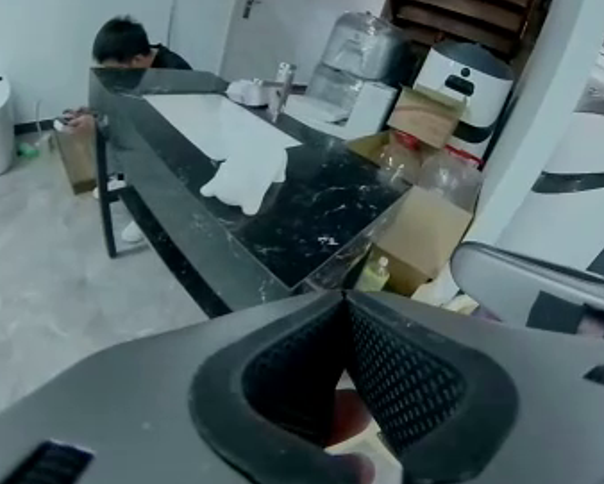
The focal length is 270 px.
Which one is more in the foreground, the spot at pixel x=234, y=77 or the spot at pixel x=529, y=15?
The spot at pixel x=529, y=15
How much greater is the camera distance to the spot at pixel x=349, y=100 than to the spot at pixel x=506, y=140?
Roughly 65 cm
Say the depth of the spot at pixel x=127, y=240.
Roughly 130 cm
